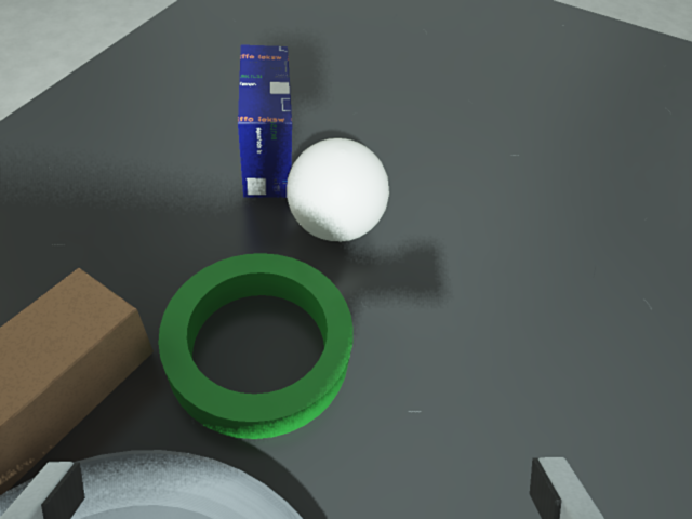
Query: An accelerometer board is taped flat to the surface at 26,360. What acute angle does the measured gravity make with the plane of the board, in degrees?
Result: 90
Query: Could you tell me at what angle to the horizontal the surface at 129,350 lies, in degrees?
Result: 90
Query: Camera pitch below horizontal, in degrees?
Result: 52
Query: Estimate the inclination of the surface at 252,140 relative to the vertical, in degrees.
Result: 0
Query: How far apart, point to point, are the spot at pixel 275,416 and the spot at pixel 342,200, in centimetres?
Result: 13.0
